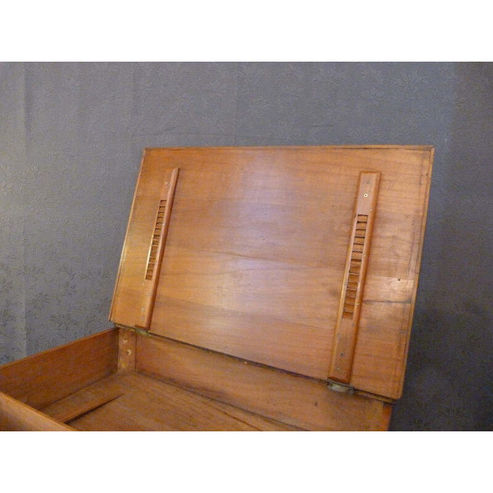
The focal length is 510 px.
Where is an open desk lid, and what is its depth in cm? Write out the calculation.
Pixel: (280, 257)
Endpoints: (125, 240), (418, 269)
Span in pixels = sqrt((418 - 125)^2 + (269 - 240)^2) = 294 px
Physical span: about 65.5 cm
Distance = focal length * physical span / span in pixels = 510 * 65.5 / 294 = 113.6 cm
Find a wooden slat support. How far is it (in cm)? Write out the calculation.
Pixel: (354, 277)
Endpoints: (338, 380), (371, 173)
Span in pixels = sqrt((371 - 338)^2 + (380 - 173)^2) = 210 px
Physical span: about 43.0 cm
Distance = focal length * physical span / span in pixels = 510 * 43.0 / 210 = 104.4 cm
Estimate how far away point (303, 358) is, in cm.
108.1
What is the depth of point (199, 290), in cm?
121.8
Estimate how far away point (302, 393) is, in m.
1.12
